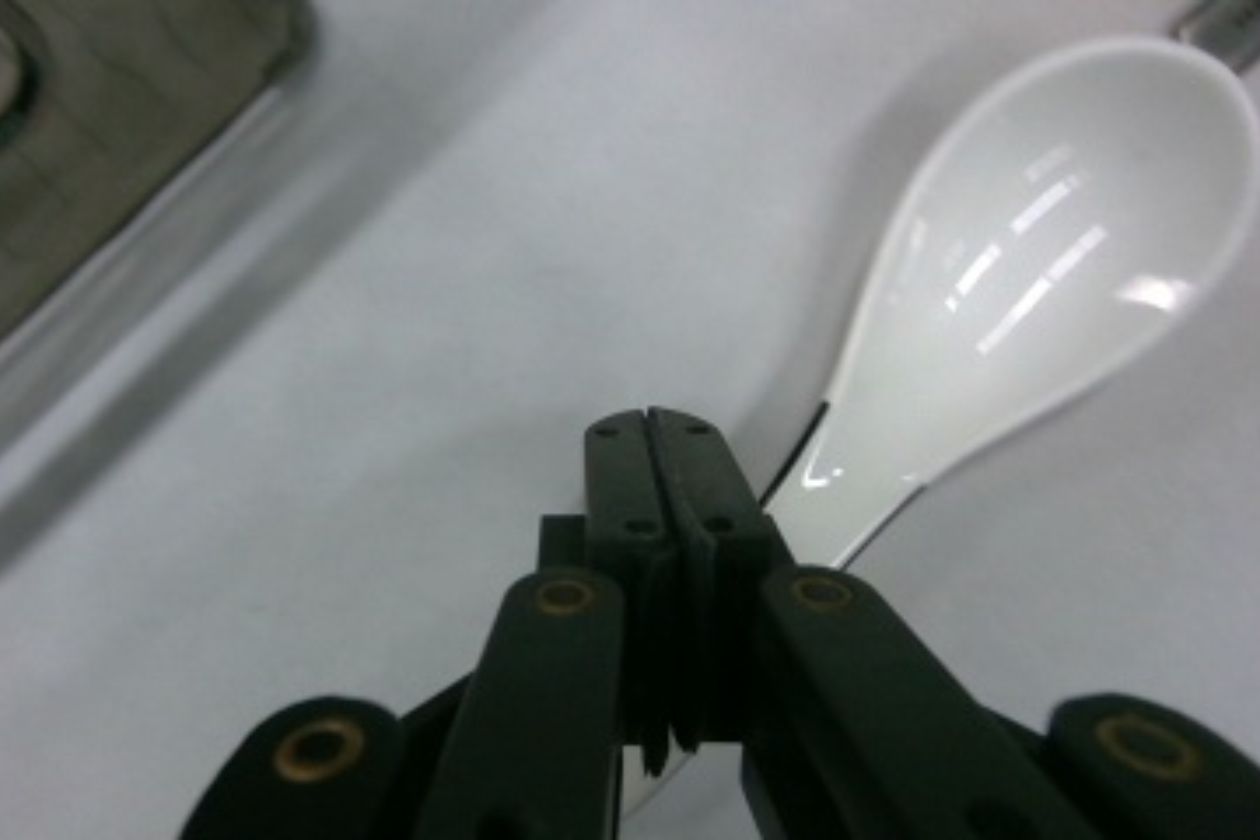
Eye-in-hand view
How broad is the white ceramic spoon at 1076,208?
[1] 0.04 m
[2] 0.01 m
[3] 0.02 m
[4] 0.08 m
1
what depth is the white ceramic spoon at 1076,208 at
[1] 0.16 m
[2] 0.07 m
[3] 0.11 m
3
